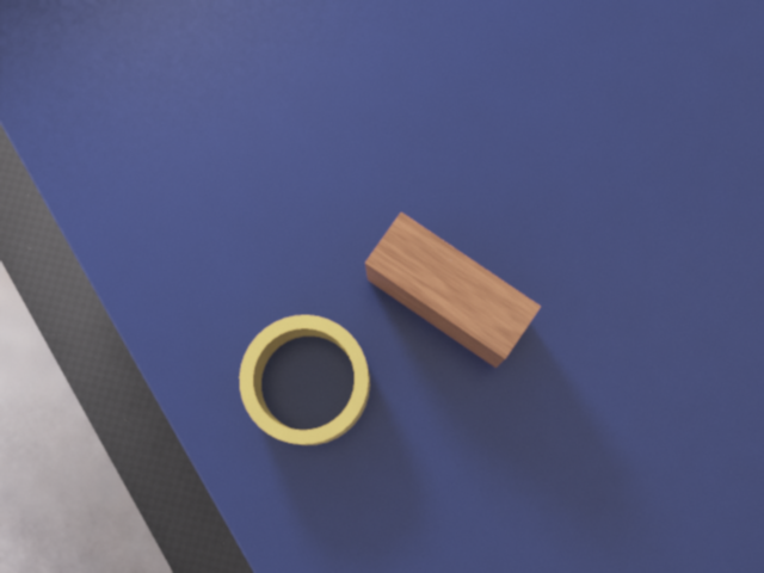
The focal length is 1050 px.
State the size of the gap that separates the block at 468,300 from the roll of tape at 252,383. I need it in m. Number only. 0.047
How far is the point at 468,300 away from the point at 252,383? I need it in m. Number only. 0.172
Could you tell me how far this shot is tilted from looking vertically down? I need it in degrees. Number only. 9
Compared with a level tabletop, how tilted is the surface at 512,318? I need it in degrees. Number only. 0
